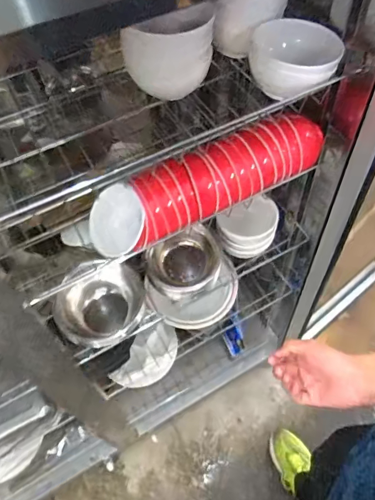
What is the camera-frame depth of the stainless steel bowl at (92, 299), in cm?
80.9
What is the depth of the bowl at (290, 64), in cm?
57.3
